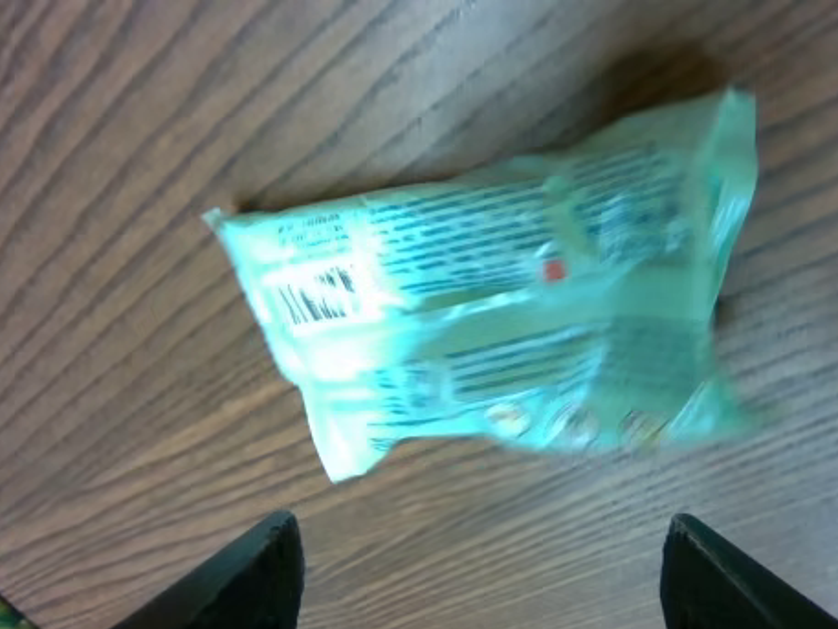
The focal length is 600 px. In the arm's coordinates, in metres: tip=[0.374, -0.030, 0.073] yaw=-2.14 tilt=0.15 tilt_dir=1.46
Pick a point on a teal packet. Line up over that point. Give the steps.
Teal packet: pixel (481, 303)
Where the gripper would land: (510, 368)
Error right in the image ≈ -0.007 m
Error up in the image ≈ 0.015 m
Image right, in the arm's axes = (cos(yaw), sin(yaw)) = (cos(-2.14), sin(-2.14)) = (-0.539, -0.842)
Image up, in the arm's axes = (-sin(yaw), cos(yaw)) = (0.842, -0.539)
Move = error right * image right + error up * image up = -0.007 * (-0.539, -0.842) + 0.015 * (0.842, -0.539) = (0.016, -0.002) m
Goal = tip + move = (0.374, -0.030) + (0.016, -0.002) = (0.390, -0.032) m
Distance to move = sqrt(0.016^2 + (-0.002)^2) = 0.016 m
Already lined up (within 0.02 m)? 0.016 < 0.02, so yes
